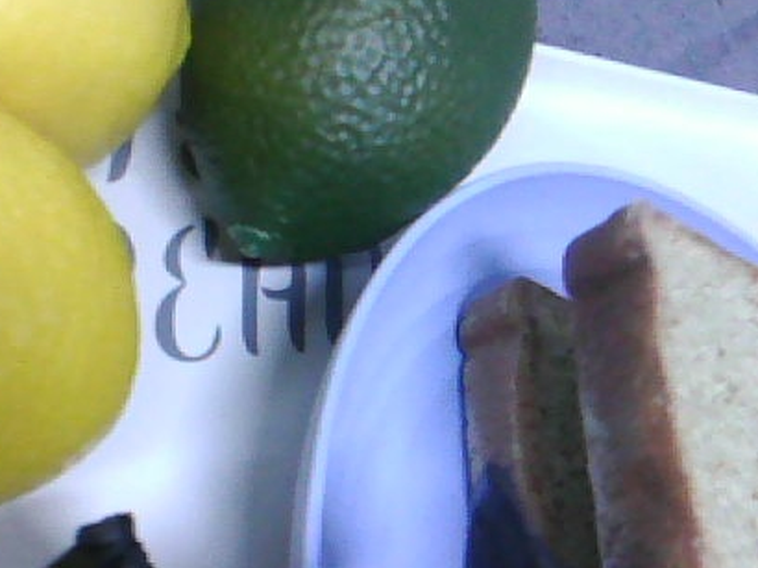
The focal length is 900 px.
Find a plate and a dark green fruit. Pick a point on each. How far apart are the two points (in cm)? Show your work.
Plate: pixel (383, 507), depth ≈ 18.5 cm
Dark green fruit: pixel (341, 97), depth ≈ 15.3 cm
Offset in the image plane ≈ 7.4 cm
Depth offset = 18.5 - 15.3 = 3.2 cm
Straight-line distance = √(offset in the image plane² + depth offset²) = √(7.4² + 3.2²) = 8.1 cm
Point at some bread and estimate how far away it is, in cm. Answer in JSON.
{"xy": [753, 406], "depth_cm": 15.7}
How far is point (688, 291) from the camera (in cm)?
15.8
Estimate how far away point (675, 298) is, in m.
0.156
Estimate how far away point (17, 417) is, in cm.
10.3
